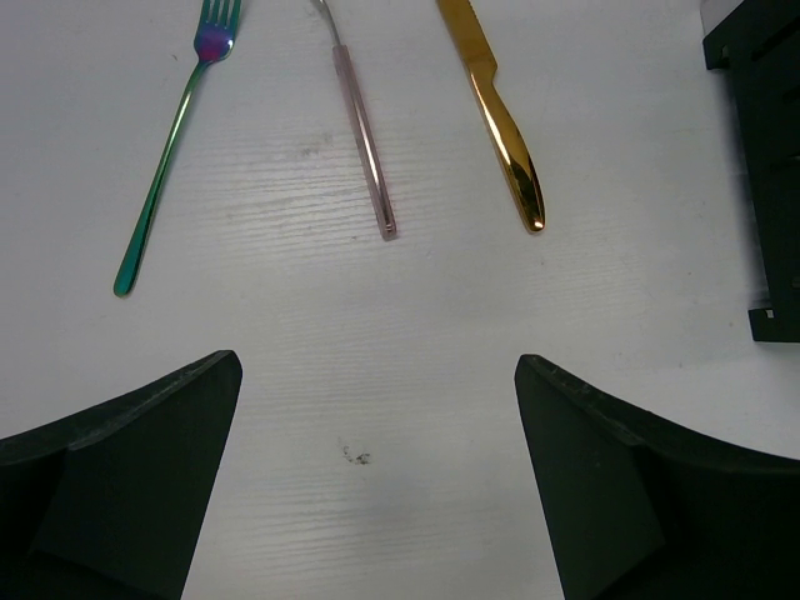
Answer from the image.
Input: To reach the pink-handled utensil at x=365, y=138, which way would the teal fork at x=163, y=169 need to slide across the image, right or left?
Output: Right
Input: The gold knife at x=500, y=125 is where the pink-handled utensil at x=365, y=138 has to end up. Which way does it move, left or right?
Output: Right
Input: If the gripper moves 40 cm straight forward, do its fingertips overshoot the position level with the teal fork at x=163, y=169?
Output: Yes
